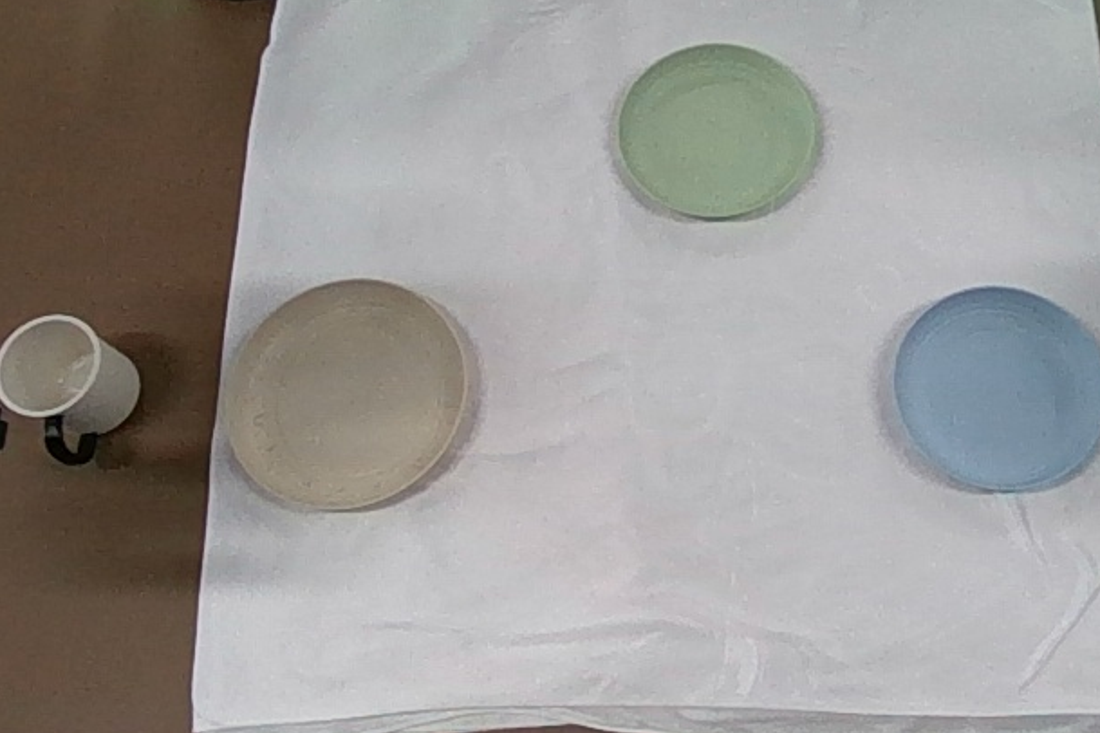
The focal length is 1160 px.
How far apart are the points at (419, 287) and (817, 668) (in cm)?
52.5
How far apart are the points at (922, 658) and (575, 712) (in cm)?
30.7
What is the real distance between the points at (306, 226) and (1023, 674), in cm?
81.8
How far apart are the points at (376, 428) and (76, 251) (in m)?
0.382
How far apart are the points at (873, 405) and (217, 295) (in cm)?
66.1
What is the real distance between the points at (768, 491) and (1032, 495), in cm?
24.2
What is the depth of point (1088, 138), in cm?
120.6
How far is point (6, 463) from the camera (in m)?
1.111
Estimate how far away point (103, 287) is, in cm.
118.0
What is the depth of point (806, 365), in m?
1.131
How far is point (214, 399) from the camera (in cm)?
112.1
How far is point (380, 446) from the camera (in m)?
1.103
